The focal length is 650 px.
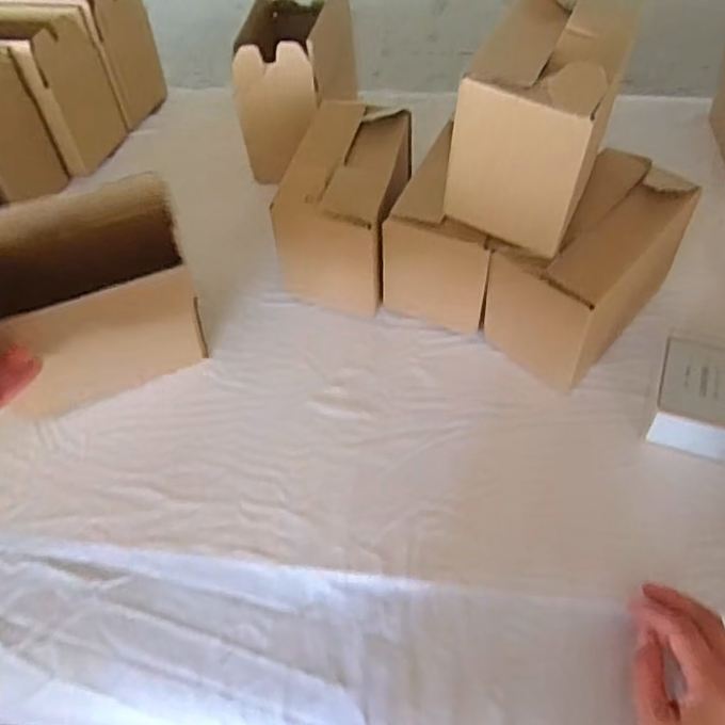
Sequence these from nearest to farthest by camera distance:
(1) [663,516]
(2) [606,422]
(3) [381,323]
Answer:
(1) [663,516], (2) [606,422], (3) [381,323]

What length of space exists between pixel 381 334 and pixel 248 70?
1.028 feet

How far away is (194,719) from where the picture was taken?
45.7 cm

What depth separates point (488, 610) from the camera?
0.47 metres

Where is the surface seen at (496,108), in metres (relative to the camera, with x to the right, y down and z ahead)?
(0.091, -0.172, 0.438)

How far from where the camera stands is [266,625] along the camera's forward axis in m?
0.48

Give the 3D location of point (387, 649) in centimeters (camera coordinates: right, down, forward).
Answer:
(1.8, 20.6, 46.4)

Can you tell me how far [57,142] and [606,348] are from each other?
2.197 feet

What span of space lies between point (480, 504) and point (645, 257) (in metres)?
0.24

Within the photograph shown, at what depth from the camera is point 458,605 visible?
47.2 cm

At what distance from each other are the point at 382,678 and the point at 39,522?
311mm

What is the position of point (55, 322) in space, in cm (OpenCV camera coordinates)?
(-22.2, -2.9, 46.9)

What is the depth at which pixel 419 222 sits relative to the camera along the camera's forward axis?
22.08 inches

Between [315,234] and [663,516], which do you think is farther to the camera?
[315,234]

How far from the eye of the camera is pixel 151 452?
57.0cm

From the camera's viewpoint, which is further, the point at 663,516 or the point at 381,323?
the point at 381,323

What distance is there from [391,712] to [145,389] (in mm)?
355

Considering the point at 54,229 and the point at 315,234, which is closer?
the point at 54,229

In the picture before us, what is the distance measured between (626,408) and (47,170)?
0.70 m

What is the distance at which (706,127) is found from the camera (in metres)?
0.78

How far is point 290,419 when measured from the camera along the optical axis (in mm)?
579

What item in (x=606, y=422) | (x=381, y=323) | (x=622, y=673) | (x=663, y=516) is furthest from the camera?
(x=381, y=323)

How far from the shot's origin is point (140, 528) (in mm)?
530
